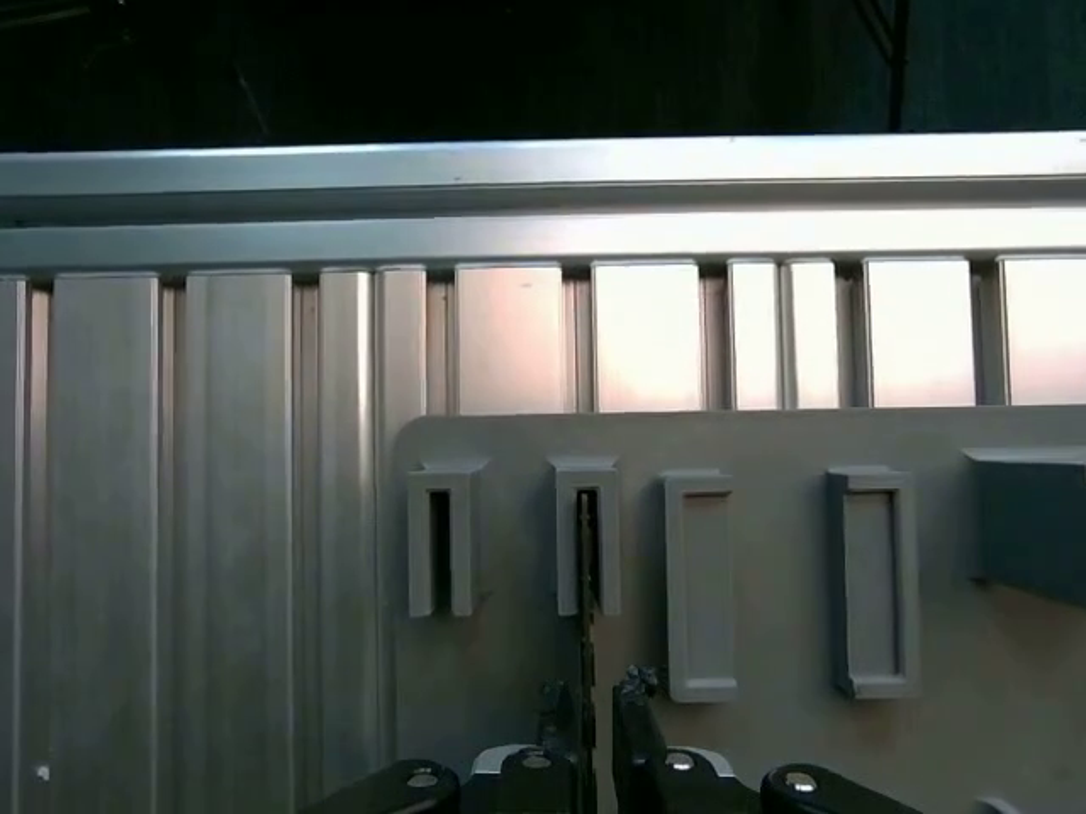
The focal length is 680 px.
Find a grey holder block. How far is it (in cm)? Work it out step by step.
Position in the image: (873, 504)
Endpoints: (870, 466), (877, 697)
Apparent size = √((877 − 870)² + (697 − 466)²) = 231 px
Real size ≈ 6.0 cm
Distance = focal length × real size / apparent size = 680 × 6.0 / 231 = 17.7 cm
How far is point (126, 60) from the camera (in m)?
0.992
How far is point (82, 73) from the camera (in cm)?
99.1
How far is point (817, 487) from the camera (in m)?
0.185
